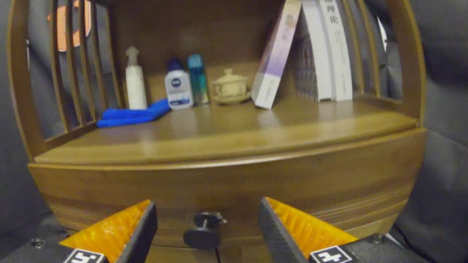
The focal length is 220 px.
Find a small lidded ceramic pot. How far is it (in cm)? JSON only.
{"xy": [230, 85], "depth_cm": 50.6}
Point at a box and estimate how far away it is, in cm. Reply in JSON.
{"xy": [276, 53], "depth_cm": 38.5}
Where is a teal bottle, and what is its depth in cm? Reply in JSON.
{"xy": [197, 79], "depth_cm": 55.8}
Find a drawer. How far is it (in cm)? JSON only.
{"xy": [230, 192], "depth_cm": 20.4}
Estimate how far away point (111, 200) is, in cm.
22.5
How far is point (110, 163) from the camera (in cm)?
22.2
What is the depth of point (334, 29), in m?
0.333
